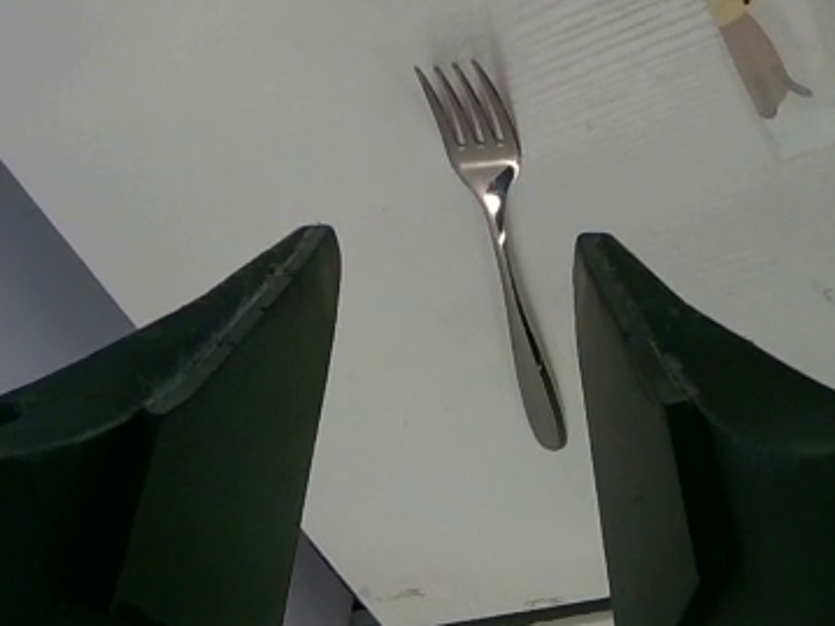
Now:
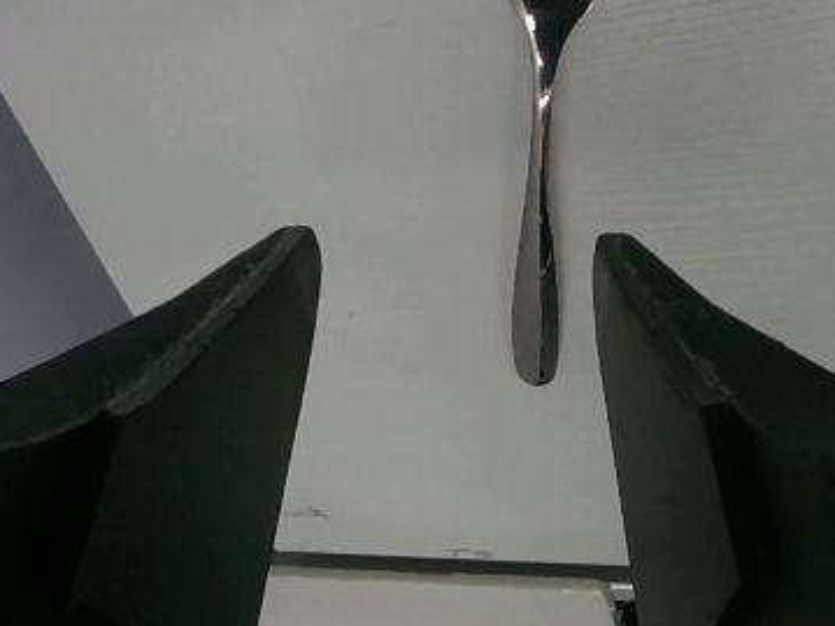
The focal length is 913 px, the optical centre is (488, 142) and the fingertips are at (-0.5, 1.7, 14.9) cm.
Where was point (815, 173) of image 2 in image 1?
[706, 253]
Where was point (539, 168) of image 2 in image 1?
[511, 285]
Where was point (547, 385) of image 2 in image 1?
[564, 448]
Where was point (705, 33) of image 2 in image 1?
[600, 175]
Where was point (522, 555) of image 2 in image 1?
[584, 595]
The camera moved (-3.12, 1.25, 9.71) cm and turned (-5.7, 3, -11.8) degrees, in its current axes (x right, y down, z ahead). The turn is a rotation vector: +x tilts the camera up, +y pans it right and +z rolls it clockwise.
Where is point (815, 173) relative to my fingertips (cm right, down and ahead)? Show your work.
Match in image 1: (706, 253)
Lens distortion: small
Without the rotation = (706, 253) rotated by (5.7, -3, 11.8) degrees = (637, 198)
Parallax in x = 637 − 815 = -178 px
Pixels from centre = 637 − 488 = 149 px
Depth = (focal length × move right − pixels from centre × move ahead) ÷ parallax = (913 × (-3.12) − 149 × 9.71) ÷ (-178) = (-2848.56 − 1446.79) ÷ (-178) = -4295.35 ÷ (-178) = 24.1 cm
Right of the camera = (x − centre x) × depth ÷ focal length = (815 − 488) × 24.1 ÷ 913 = 8.6 cm
Down from the camera = (y − centre y) × depth ÷ focal length = (173 − 142) × 24.1 ÷ 913 = 0.8 cm
Offset = (right, down, depth) − fingertips = (8.6, 0.8, 24.1) − (-0.5, 1.7, 14.9) = (9.1, -0.9, 9.2) cm
Would closing now pinch that exact spot? no
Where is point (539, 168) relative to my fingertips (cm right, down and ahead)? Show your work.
Match in image 1: (511, 285)
Lens distortion: small
Without the rotation = (511, 285) rotated by (5.7, -3, 11.8) degrees = (443, 191)
Parallax in x = 443 − 539 = -96 px
Pixels from centre = 443 − 488 = -45 px
Depth = (focal length × move right − pixels from centre × move ahead) ÷ parallax = (913 × (-3.12) − (-45) × 9.71) ÷ (-96) = (-2848.56 − (-436.95)) ÷ (-96) = -2411.61 ÷ (-96) = 25.1 cm
Right of the camera = (x − centre x) × depth ÷ focal length = (539 − 488) × 25.1 ÷ 913 = 1.4 cm
Down from the camera = (y − centre y) × depth ÷ focal length = (168 − 142) × 25.1 ÷ 913 = 0.7 cm
Offset = (right, down, depth) − fingertips = (1.4, 0.7, 25.1) − (-0.5, 1.7, 14.9) = (1.9, -1.0, 10.2) cm
Would closing now pinch that exact spot? no
